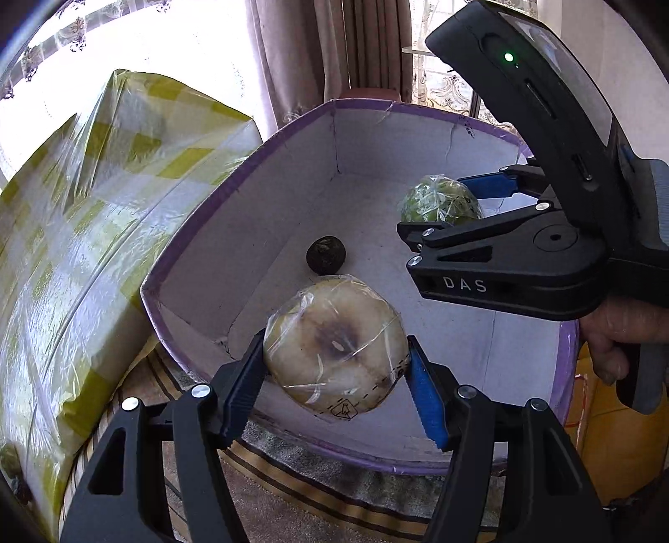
How wide should I open the fingers to get around the dark brown fruit at <326, 255>?
About 0.035 meters.
How far away from the viewer does the yellow checked plastic cloth at <126, 200> sit?
About 0.204 meters.
At what distance from the camera does the dark brown fruit at <326, 255> appear?
About 0.245 meters.
